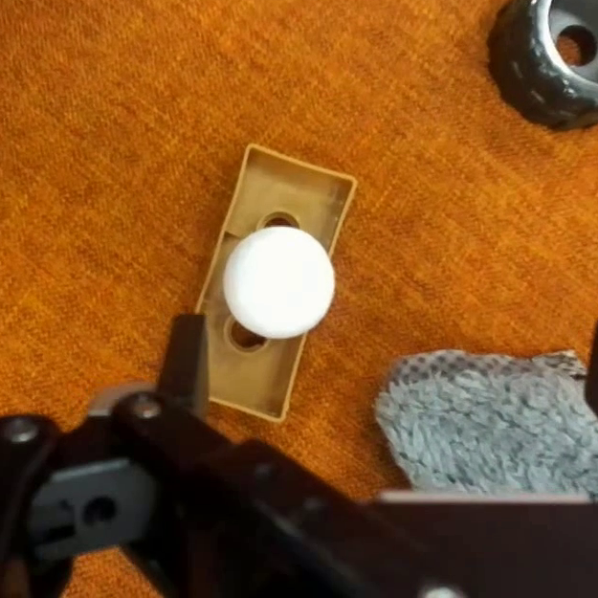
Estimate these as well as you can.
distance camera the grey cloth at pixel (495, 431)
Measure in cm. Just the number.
22.5
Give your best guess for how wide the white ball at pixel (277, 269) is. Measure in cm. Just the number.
3.5
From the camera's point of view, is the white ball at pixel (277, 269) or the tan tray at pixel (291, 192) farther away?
tan tray
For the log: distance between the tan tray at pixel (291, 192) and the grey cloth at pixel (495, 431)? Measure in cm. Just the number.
10.8
